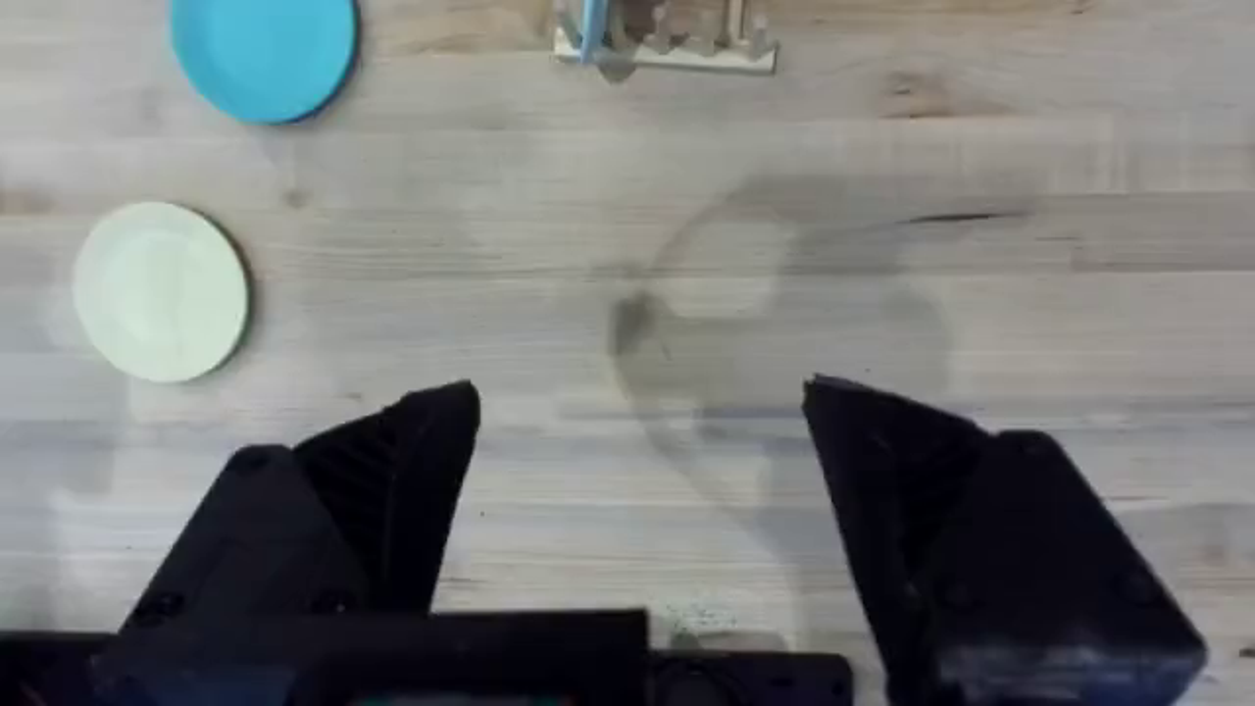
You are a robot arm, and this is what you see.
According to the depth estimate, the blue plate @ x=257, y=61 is 43.8 centimetres from the camera.
